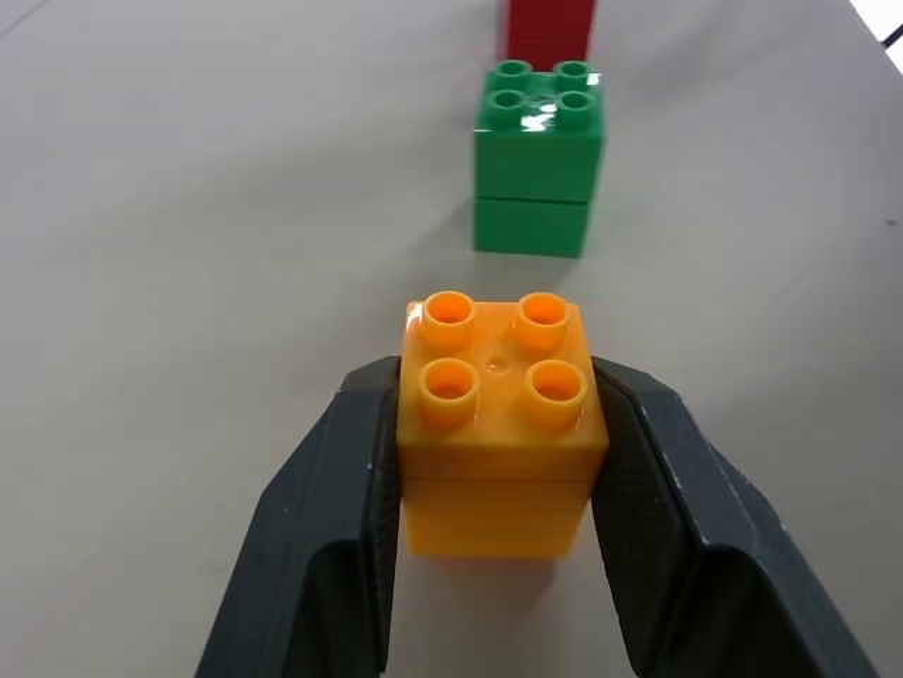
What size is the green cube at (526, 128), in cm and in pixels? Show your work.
Physical size ≈ 3.1 cm
Edges: (476, 126), (604, 133)
Size in pixels = √((604 − 476)² + (133 − 126)²) = 128 px
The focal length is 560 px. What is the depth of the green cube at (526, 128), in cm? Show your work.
Depth = focal length × physical size ÷ size in pixels = 560 × 3.1 ÷ 128 = 13.6 cm
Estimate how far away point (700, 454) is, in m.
0.068
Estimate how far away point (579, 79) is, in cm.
14.6
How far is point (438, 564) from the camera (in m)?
0.096
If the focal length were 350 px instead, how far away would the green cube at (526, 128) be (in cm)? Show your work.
Depth = focal length × physical size ÷ size in pixels = 350 × 3.1 ÷ 128 = 8.5 cm
